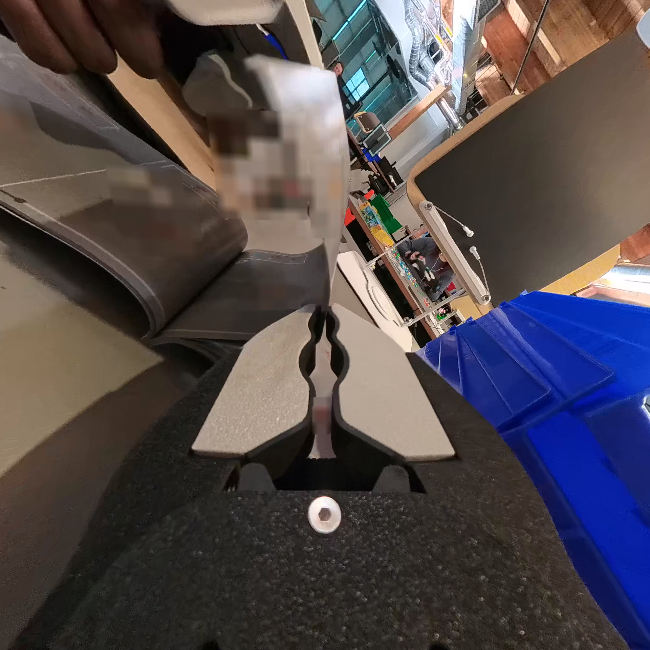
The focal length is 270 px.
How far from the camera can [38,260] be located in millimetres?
125

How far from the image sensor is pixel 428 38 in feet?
15.99

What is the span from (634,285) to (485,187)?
193.13 inches

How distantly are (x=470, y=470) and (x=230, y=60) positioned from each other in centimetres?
23.0

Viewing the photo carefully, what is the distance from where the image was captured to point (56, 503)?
9.4 cm

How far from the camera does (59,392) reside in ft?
0.36

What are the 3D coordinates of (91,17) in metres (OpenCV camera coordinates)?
(-0.110, -0.144, 0.128)

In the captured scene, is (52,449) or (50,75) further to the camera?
(50,75)

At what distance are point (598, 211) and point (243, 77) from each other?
0.58m

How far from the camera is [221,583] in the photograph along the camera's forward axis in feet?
0.14

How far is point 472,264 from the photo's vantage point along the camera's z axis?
48.6 centimetres

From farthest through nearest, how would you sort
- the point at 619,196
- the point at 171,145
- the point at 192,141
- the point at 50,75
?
the point at 619,196, the point at 192,141, the point at 171,145, the point at 50,75

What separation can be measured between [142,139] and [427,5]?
6922mm

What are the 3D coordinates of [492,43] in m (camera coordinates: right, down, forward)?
(2.568, -4.304, 4.174)

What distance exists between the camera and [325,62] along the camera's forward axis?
3.37 m

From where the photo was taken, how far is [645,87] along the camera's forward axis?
0.45 metres

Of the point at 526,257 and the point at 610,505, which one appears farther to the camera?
the point at 526,257

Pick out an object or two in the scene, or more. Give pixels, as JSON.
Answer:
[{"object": "open booklet", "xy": [139, 245]}]
